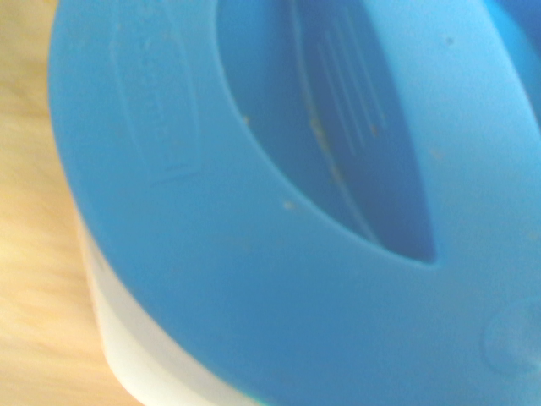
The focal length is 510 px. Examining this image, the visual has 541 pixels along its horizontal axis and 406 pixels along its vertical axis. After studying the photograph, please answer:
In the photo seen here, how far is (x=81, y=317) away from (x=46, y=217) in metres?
0.08

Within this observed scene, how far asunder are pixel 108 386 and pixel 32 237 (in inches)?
4.61

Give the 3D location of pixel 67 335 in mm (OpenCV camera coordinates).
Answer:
(-139, 94, 353)

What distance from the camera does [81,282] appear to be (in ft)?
1.19

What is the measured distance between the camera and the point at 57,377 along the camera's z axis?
34.5 centimetres

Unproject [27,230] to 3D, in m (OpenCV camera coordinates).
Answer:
(-0.174, 0.023, 0.368)

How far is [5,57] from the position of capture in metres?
0.40

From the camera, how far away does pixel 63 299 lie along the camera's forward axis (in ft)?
1.18

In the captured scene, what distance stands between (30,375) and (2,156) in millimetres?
157

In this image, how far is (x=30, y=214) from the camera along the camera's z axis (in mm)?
371

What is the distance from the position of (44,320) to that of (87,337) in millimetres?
31

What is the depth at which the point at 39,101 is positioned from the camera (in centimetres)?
39.6

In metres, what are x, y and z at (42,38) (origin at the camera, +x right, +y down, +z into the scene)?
(-0.180, -0.126, 0.408)

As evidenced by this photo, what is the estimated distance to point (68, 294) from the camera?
36.0cm

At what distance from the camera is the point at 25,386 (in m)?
0.34

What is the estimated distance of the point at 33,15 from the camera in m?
0.41

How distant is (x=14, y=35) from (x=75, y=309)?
0.725 feet

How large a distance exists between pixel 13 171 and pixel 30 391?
0.507 feet
